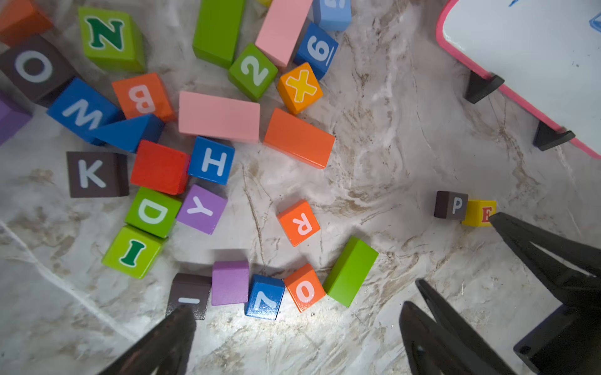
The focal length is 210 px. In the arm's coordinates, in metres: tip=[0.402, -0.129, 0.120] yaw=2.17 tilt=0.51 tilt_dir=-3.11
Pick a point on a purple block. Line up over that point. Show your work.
Purple block: at (230, 272)
Spot straight below the gripper: (264, 246)
Gap right in the image ≈ -0.030 m
Gap up in the image ≈ -0.015 m
Image right, in the arm's axes = (cos(yaw), sin(yaw)) = (cos(2.17), sin(2.17)) = (-0.564, 0.826)
Image up, in the arm's axes = (-sin(yaw), cos(yaw)) = (-0.826, -0.564)
Move = gap right * image right + gap up * image up = -0.030 * (-0.564, 0.826) + (-0.015) * (-0.826, -0.564) = (0.029, -0.016) m
Goal = tip + move = (0.402, -0.129) + (0.029, -0.016) = (0.431, -0.145) m
Length of the move = sqrt(0.029^2 + (-0.016)^2) = 0.033 m
Lined up before the move (within 0.02 m)? 0.033 >= 0.02, so no
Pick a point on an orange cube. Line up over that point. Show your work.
Orange cube: at (141, 91)
Spot straight below the gripper: (264, 246)
Gap right in the image ≈ -0.089 m
Gap up in the image ≈ 0.116 m
Image right, in the arm's axes = (cos(yaw), sin(yaw)) = (cos(2.17), sin(2.17)) = (-0.564, 0.826)
Image up, in the arm's axes = (-sin(yaw), cos(yaw)) = (-0.826, -0.564)
Move = gap right * image right + gap up * image up = -0.089 * (-0.564, 0.826) + 0.116 * (-0.826, -0.564) = (-0.046, -0.139) m
Goal = tip + move = (0.402, -0.129) + (-0.046, -0.139) = (0.356, -0.268) m
Length of the move = sqrt((-0.046)^2 + (-0.139)^2) = 0.146 m
Lined up before the move (within 0.02 m)? 0.146 >= 0.02, so no
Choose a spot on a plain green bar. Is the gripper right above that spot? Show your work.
Plain green bar: at (220, 17)
Spot straight below the gripper: (264, 246)
Gap right in the image ≈ -0.035 m
Gap up in the image ≈ 0.173 m
Image right, in the arm's axes = (cos(yaw), sin(yaw)) = (cos(2.17), sin(2.17)) = (-0.564, 0.826)
Image up, in the arm's axes = (-sin(yaw), cos(yaw)) = (-0.826, -0.564)
Move = gap right * image right + gap up * image up = -0.035 * (-0.564, 0.826) + 0.173 * (-0.826, -0.564) = (-0.123, -0.126) m
Goal = tip + move = (0.402, -0.129) + (-0.123, -0.126) = (0.279, -0.255) m
Length of the move = sqrt((-0.123)^2 + (-0.126)^2) = 0.176 m
Lined up (within 0.02 m)? 0.176 >= 0.02, so no
